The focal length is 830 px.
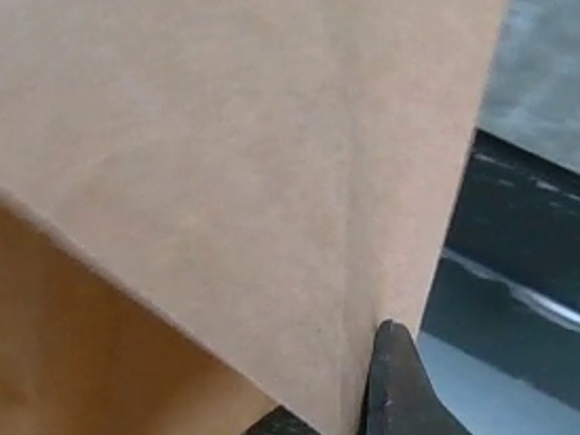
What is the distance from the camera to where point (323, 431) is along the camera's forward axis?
0.310ft

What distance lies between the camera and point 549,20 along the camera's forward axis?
0.43m

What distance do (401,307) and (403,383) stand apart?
38 mm

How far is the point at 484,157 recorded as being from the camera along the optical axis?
465 mm

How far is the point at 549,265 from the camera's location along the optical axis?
453 mm

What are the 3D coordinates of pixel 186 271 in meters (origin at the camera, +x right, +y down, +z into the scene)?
(-0.013, 0.007, 0.111)

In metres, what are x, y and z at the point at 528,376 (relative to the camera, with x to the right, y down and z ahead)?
(0.140, 0.094, 0.471)

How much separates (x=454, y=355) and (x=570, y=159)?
0.458 feet

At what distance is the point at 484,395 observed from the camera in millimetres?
491

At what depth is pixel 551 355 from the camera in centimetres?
46.1

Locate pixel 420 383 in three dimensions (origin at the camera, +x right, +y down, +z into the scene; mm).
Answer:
(18, 23, 112)

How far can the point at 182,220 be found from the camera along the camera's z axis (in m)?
0.11

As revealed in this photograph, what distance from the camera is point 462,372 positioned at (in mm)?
495

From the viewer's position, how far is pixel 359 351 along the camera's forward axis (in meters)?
0.12
